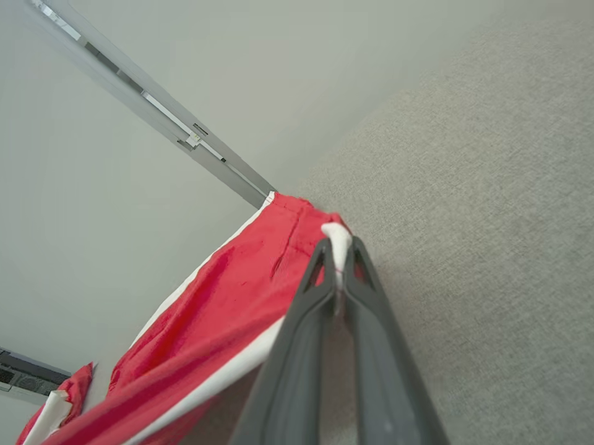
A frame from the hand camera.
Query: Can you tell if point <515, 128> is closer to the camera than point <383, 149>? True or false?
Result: true
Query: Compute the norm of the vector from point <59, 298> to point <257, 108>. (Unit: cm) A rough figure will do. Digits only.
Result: 83
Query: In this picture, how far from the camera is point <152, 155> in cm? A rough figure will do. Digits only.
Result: 74
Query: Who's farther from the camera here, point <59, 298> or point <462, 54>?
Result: point <59, 298>
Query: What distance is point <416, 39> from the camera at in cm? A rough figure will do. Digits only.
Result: 63
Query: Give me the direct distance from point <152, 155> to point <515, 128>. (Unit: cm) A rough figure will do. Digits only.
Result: 74
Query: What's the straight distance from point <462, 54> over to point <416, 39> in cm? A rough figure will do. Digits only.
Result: 37
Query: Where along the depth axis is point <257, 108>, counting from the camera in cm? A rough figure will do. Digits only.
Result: 70
